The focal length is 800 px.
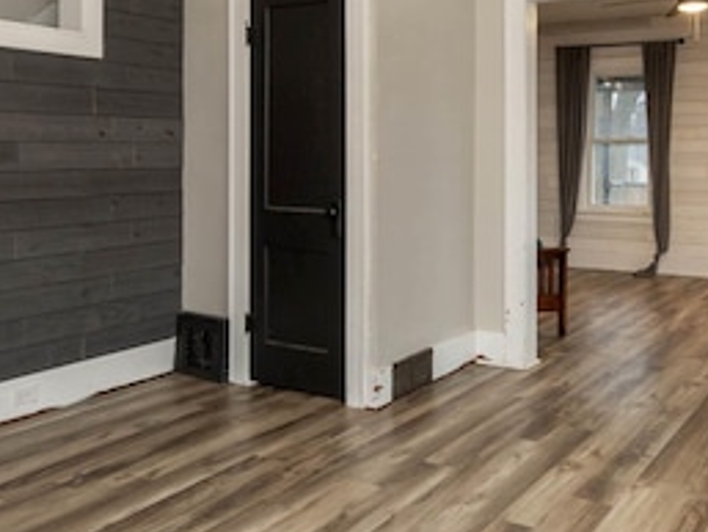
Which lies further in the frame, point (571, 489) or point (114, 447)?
point (114, 447)

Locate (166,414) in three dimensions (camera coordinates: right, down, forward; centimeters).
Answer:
(-88, 70, 405)

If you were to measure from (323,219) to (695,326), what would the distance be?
3.20m

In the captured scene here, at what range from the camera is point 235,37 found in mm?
4359

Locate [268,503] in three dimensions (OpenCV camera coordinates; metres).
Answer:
(-0.29, 0.84, 3.03)

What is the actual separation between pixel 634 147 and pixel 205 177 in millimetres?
5518

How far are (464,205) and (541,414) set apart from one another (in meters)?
1.36

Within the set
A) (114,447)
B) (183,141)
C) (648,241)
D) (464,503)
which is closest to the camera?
(464,503)

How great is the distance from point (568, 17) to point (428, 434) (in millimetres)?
5633

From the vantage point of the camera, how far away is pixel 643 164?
8.39 metres

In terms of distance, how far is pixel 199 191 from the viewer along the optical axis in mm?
4667

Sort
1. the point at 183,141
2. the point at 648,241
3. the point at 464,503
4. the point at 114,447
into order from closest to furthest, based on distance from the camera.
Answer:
the point at 464,503
the point at 114,447
the point at 183,141
the point at 648,241

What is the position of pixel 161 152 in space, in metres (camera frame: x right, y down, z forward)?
(-1.07, -0.66, 4.62)

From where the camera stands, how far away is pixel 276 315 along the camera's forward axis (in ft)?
14.4

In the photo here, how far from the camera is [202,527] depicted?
2.85m

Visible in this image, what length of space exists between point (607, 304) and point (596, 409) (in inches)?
115

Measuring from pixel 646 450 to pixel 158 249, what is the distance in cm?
281

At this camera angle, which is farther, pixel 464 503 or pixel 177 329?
pixel 177 329

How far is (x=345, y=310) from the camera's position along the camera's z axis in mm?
4085

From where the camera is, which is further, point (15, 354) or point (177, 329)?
point (177, 329)

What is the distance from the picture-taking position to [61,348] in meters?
4.22

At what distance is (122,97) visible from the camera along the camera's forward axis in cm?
436

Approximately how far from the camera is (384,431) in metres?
3.72
